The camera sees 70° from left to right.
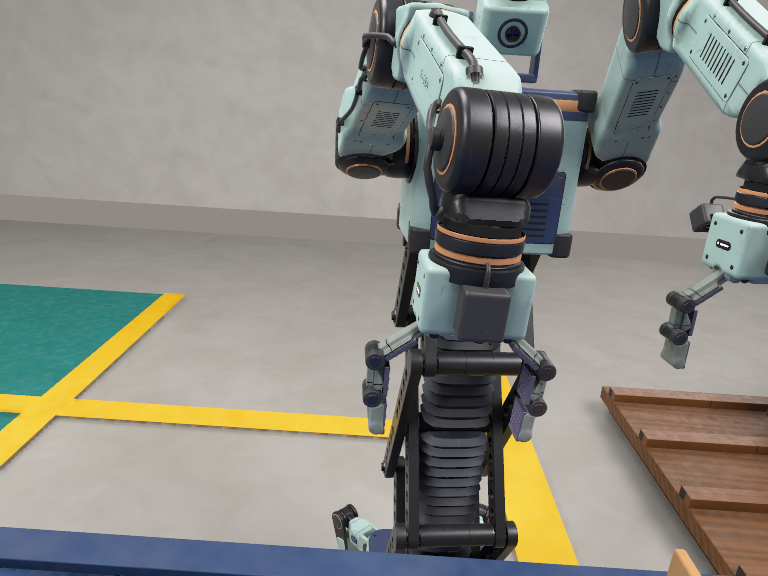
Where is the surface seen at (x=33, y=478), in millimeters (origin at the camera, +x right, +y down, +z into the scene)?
(-1304, 709, 2046)

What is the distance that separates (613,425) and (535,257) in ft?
6.190

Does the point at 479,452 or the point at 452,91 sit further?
the point at 479,452

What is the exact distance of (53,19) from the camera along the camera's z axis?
6.097m

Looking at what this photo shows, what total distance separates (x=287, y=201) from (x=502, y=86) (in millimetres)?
6497

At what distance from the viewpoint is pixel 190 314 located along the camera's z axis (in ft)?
11.766

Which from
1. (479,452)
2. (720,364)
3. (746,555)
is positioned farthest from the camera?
(720,364)

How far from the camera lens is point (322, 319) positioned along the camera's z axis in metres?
3.637

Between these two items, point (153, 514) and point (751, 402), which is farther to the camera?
point (751, 402)

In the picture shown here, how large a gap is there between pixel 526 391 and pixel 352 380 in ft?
8.217

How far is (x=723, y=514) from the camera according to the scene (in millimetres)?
1876

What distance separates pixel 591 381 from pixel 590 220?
161.79 inches

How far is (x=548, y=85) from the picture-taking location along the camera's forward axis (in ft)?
20.290

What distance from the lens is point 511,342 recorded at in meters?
0.419

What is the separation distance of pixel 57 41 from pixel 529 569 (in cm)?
741.0

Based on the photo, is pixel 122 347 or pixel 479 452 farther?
pixel 122 347

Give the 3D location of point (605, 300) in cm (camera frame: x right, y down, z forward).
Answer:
(174.6, 9.9, 433.4)

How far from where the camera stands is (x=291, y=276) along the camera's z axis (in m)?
4.438

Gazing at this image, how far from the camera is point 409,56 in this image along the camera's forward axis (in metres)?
0.517

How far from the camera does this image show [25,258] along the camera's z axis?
176.10 inches

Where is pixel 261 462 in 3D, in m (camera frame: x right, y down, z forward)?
(-0.493, 0.702, 2.210)

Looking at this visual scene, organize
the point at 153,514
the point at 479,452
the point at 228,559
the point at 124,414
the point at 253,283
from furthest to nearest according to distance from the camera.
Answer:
the point at 253,283, the point at 124,414, the point at 153,514, the point at 479,452, the point at 228,559

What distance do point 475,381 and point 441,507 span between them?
1.056 ft
